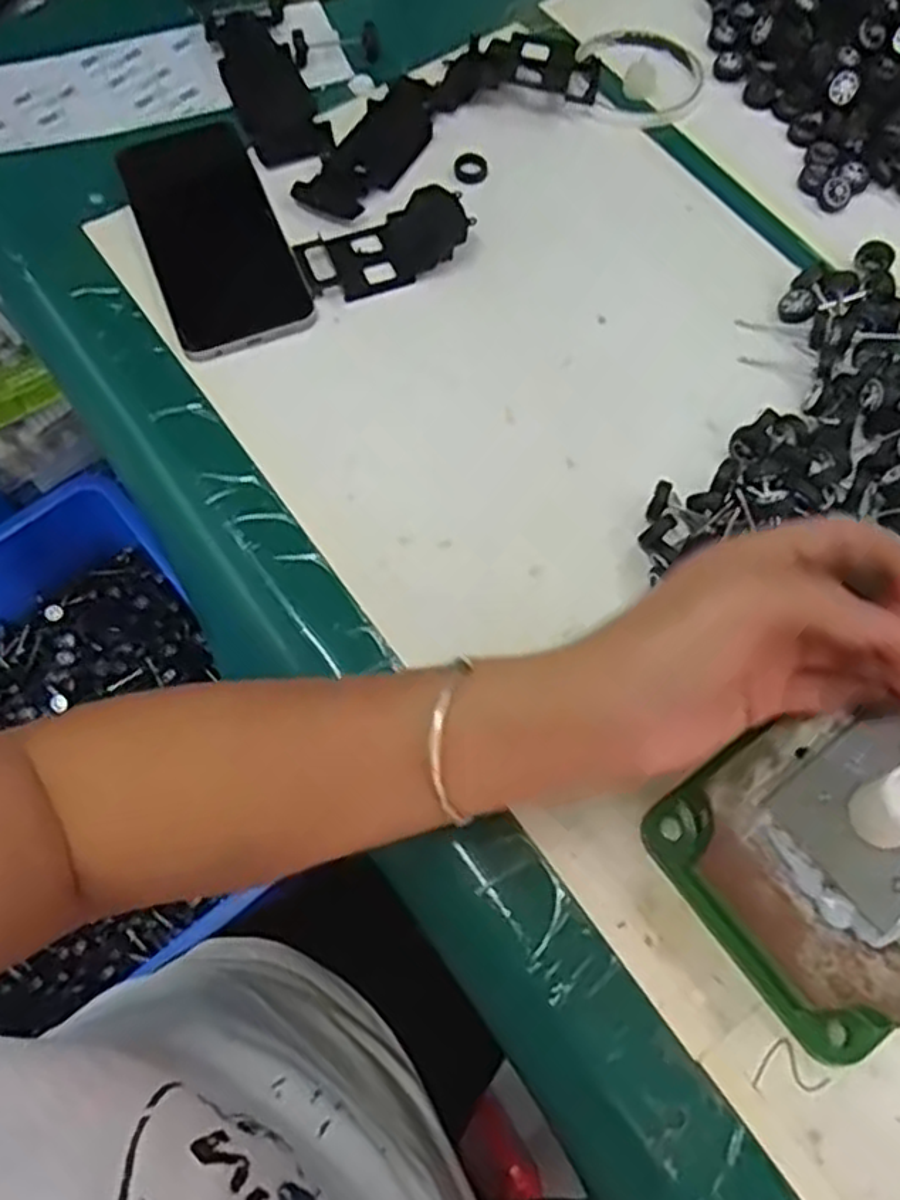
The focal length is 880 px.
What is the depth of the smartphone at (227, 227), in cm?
50.1
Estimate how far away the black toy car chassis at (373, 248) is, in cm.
48.9
